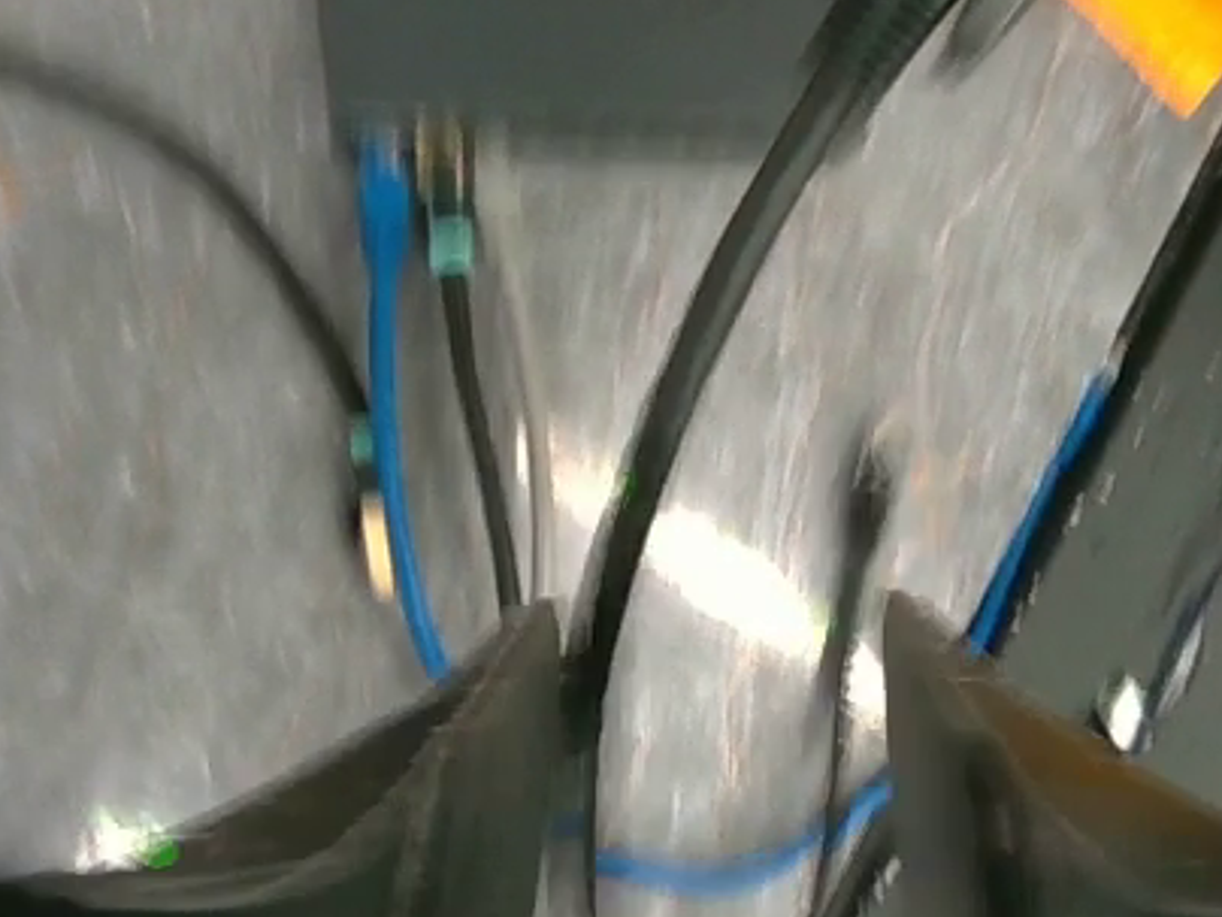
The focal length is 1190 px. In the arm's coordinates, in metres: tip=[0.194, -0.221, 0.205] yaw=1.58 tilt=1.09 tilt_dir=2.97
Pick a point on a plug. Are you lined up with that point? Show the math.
Plug: pixel (382, 186)
Going straight down, the gripper lands at: (507, 664)
Gap right in the image ≈ -0.041 m
Gap up in the image ≈ 0.125 m
Image right, in the arm's axes = (cos(yaw), sin(yaw)) = (cos(1.58), sin(1.58)) = (-0.009, 1.000)
Image up, in the arm's axes = (-sin(yaw), cos(yaw)) = (-1.000, -0.009)
Move = gap right × image right + gap up × image up = -0.041 × (-0.009, 1.000) + 0.125 × (-1.000, -0.009) = (-0.125, -0.042) m
Target = tip + move = (0.194, -0.221) + (-0.125, -0.042) = (0.069, -0.263) m
Distance to move = √((-0.125)² + (-0.042)²) = 0.132 m
Lined up (within 0.02 m)? 0.132 ≥ 0.02, so no
